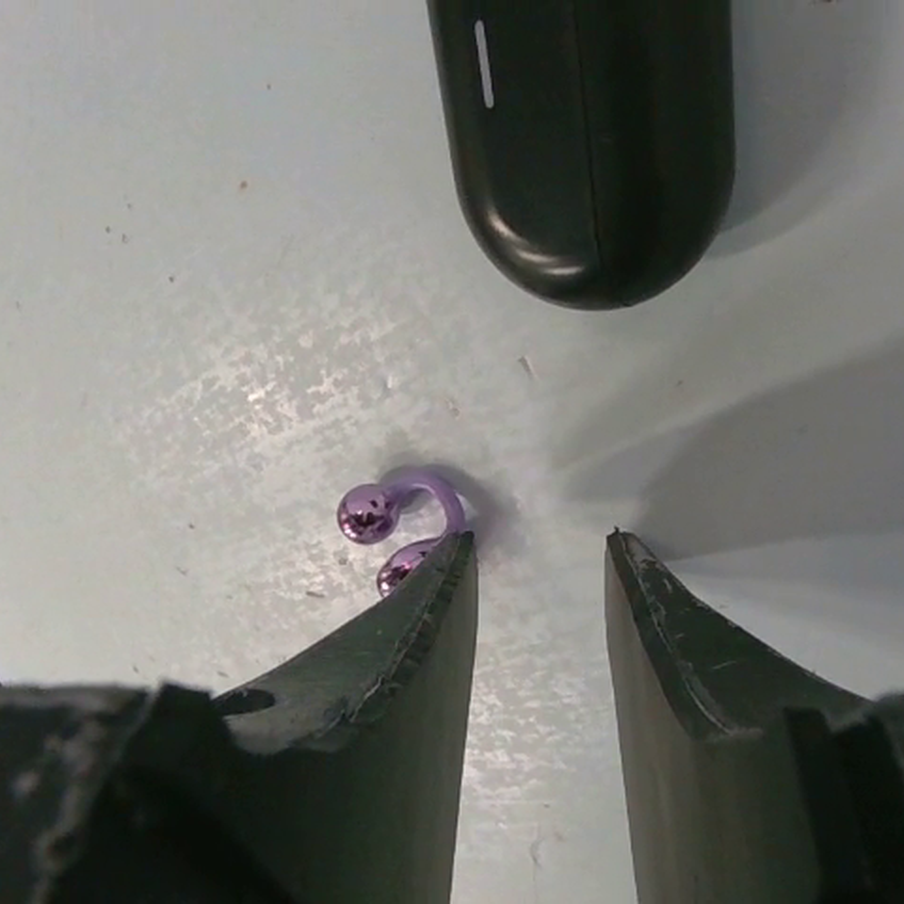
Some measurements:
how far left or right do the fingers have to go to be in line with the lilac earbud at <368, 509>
36mm to the left or so.

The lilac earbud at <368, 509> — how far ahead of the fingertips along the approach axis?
The lilac earbud at <368, 509>: 18mm.

